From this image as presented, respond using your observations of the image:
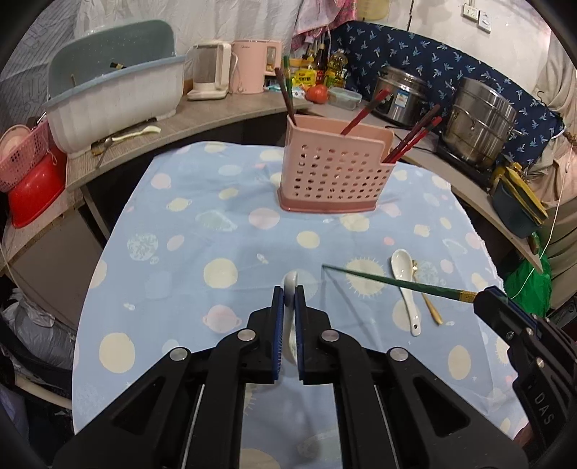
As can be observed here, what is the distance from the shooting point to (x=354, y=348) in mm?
69

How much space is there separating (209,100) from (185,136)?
29.7cm

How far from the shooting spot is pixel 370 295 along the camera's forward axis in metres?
0.28

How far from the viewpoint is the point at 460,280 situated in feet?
1.00

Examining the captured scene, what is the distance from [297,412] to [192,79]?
3.297ft

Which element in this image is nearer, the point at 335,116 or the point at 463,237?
the point at 463,237

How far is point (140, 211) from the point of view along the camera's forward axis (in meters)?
0.32

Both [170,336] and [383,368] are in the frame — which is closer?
[383,368]

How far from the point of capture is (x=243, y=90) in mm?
712

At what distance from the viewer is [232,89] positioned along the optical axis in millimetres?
708

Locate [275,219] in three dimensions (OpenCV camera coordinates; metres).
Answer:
(-0.021, -0.023, 0.356)

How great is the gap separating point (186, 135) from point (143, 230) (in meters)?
0.27

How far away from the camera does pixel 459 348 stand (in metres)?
0.22

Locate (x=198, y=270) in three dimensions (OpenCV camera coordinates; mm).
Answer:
(-120, 48, 275)

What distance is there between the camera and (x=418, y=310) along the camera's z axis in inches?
10.65

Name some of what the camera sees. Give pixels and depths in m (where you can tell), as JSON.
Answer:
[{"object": "blue tablecloth", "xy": [224, 245], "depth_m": 0.308}, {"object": "chopstick", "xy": [390, 283]}, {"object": "green-patterned ceramic spoon", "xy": [289, 285], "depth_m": 0.132}]

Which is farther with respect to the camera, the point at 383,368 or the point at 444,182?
the point at 444,182

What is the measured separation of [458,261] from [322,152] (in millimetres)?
329
